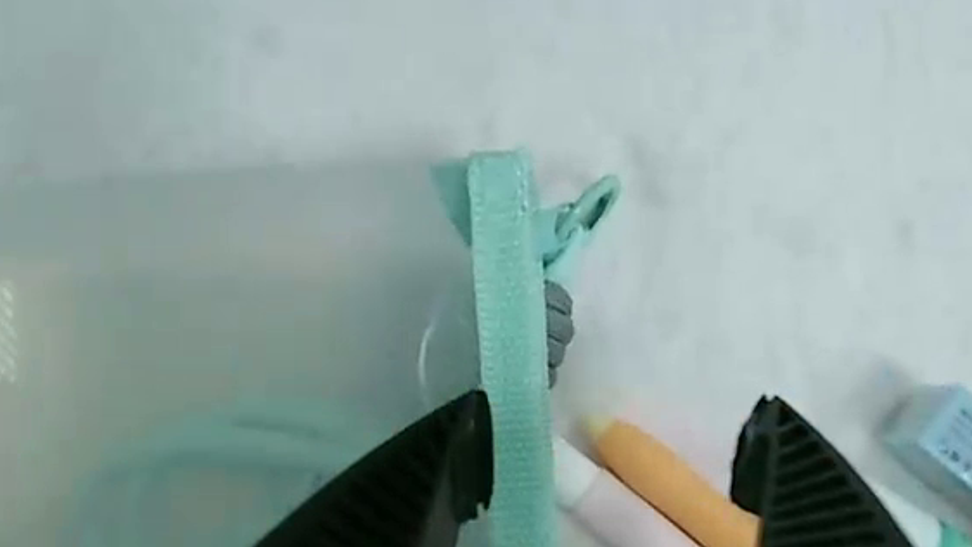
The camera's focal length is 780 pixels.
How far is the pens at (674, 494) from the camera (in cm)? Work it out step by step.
Actual size ≈ 1.2 cm
Edge pixels: (660, 512), (695, 470)
Size in pixels = sqrt((695 - 660)^2 + (512 - 470)^2) = 55 px
Depth = focal length * actual size / size in pixels = 780 * 1.2 / 55 = 17.0 cm
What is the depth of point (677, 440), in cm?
17.8
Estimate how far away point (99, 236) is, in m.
0.198
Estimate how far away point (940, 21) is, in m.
0.196
